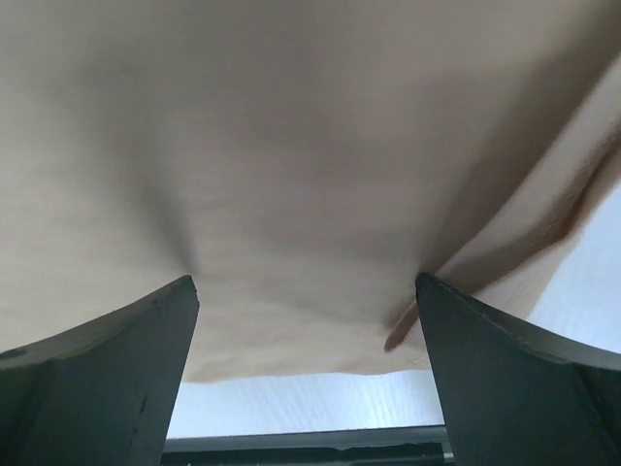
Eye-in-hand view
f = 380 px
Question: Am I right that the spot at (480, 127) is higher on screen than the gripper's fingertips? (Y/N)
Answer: Y.

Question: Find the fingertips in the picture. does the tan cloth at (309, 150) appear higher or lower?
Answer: In the picture, the tan cloth at (309, 150) appears higher than the fingertips.

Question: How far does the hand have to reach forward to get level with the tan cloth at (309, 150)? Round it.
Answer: Along where the gripper points, the separation between its tips and the tan cloth at (309, 150) is 0.02 meters.

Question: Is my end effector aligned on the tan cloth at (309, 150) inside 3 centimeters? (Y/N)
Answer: N

